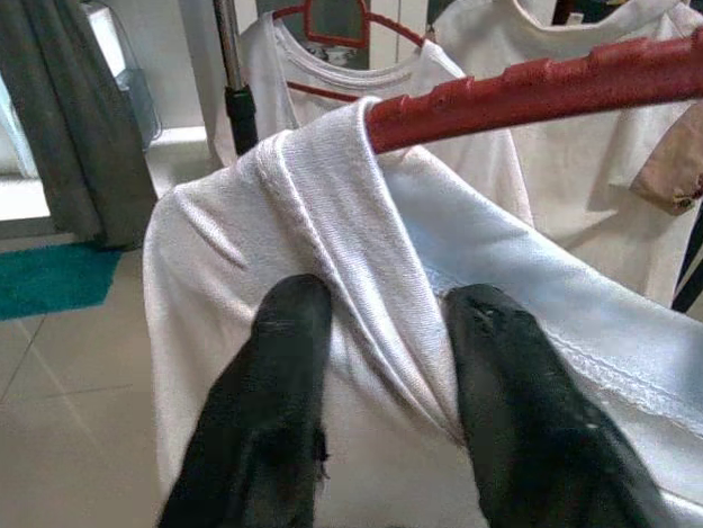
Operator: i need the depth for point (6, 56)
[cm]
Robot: 107.3 centimeters
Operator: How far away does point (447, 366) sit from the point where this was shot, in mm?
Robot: 87 millimeters
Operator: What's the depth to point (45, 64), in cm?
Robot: 109.2 centimeters
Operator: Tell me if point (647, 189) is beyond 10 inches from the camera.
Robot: Yep
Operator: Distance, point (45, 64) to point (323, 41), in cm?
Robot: 96.9 centimeters
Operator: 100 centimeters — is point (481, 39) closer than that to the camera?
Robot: Yep
